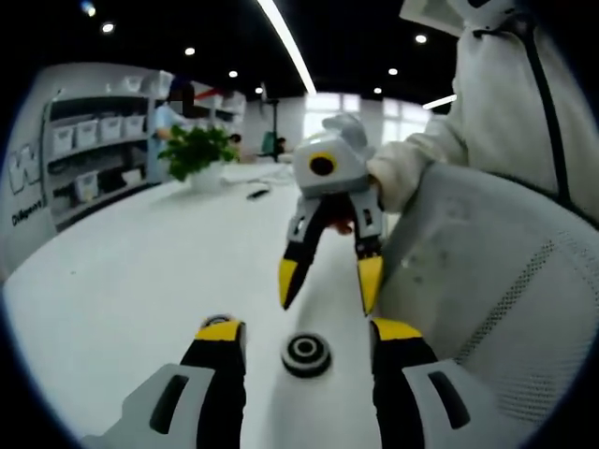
Operator: Which has the lower depth value, the spot at pixel (380, 136) or the spot at pixel (270, 200)?
Robot: the spot at pixel (270, 200)
Operator: How far off is the spot at pixel (175, 239) from whoever took this picture?
Robot: 36.4 centimetres
Operator: Tell me whether the spot at pixel (195, 166) is closer to the camera than the spot at pixel (371, 98).
Robot: yes
Operator: Tell me: the spot at pixel (356, 309) or the spot at pixel (328, 265), which is nearer the camera?
Robot: the spot at pixel (356, 309)
